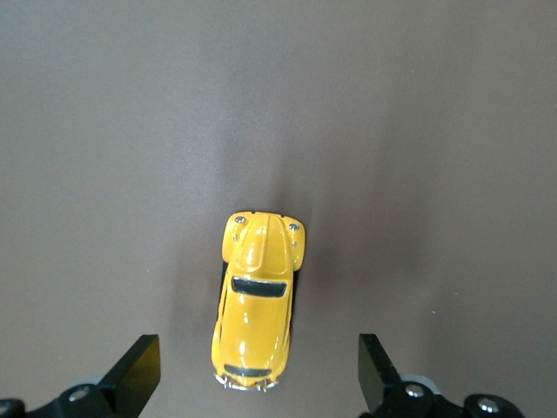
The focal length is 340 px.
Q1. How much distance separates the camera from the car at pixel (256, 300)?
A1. 18.0 centimetres.

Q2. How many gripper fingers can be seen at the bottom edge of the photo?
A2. Two

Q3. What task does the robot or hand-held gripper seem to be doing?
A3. Picking up or placing a toy car

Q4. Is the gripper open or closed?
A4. Open

